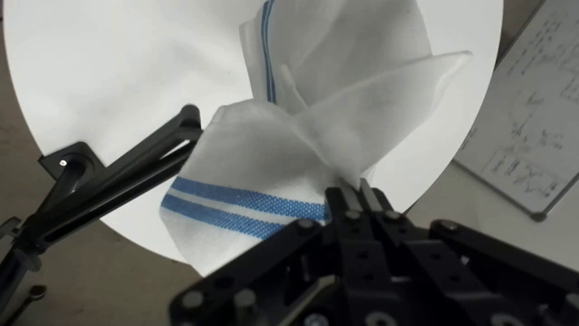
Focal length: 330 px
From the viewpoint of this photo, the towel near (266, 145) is 20.8 centimetres away.
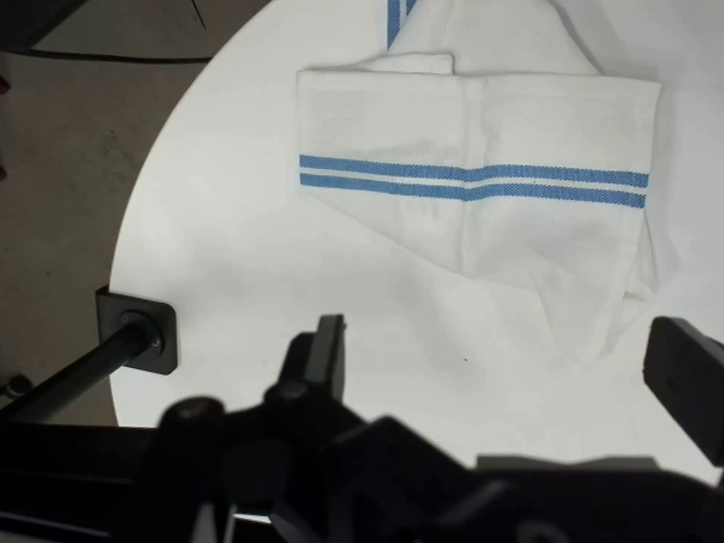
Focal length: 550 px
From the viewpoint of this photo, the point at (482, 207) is 42.9 centimetres away.
